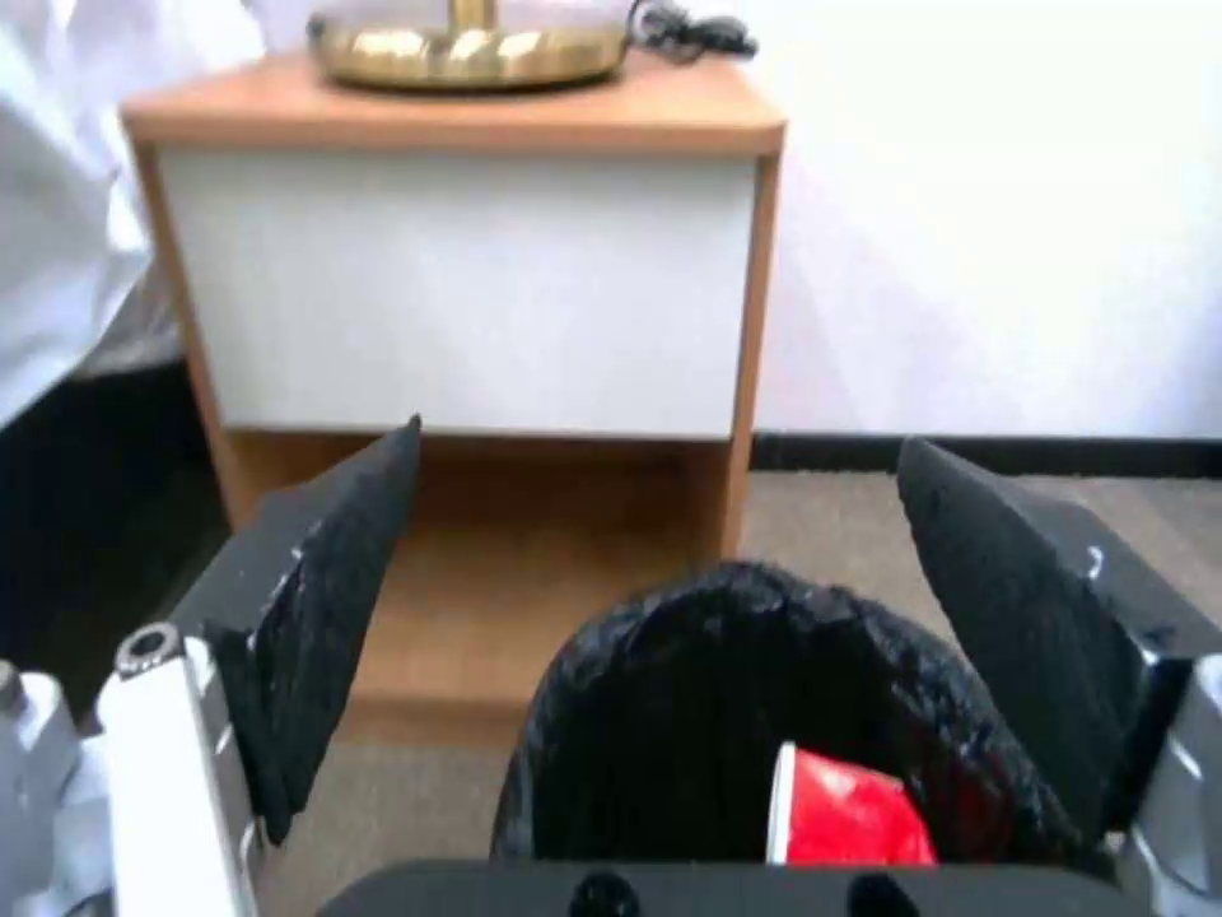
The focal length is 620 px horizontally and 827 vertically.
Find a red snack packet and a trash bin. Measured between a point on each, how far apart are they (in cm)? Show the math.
Red snack packet: at (838, 813), depth ≈ 35.4 cm
Trash bin: at (663, 711), depth ≈ 38.2 cm
Difference in the image plane ≈ 10.4 cm
Depth difference = 38.2 - 35.4 = 2.8 cm
Distance = sqrt(difference in the image plane^2 + depth difference^2) = sqrt(10.4^2 + 2.8^2) = 10.8 cm
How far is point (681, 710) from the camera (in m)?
0.385
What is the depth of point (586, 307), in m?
0.395
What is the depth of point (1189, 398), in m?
0.881
